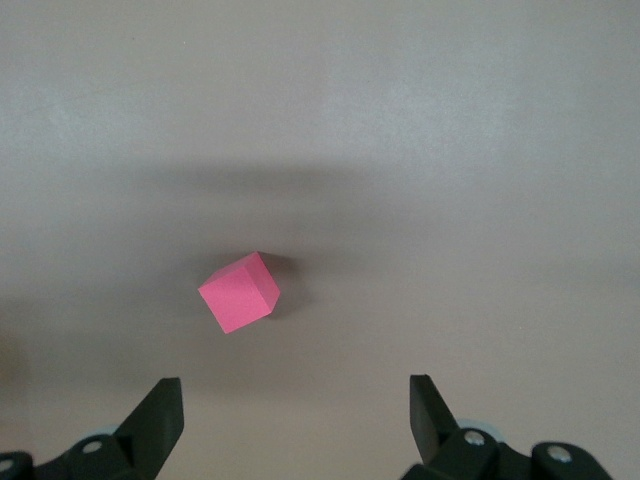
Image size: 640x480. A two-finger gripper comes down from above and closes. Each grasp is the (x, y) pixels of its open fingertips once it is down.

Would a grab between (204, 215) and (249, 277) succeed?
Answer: No

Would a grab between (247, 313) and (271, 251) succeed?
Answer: No

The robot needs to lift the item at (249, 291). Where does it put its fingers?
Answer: [[205, 279], [279, 303]]

